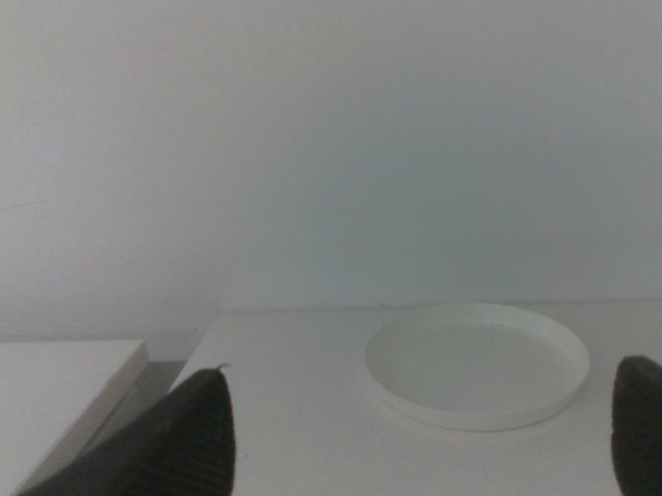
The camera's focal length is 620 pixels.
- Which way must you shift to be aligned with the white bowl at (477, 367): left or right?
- Right
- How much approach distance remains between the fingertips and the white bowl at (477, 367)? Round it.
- Approximately 36 centimetres
